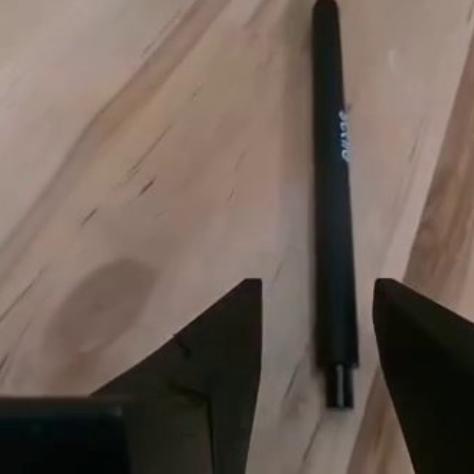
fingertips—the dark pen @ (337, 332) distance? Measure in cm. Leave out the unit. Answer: 1.0
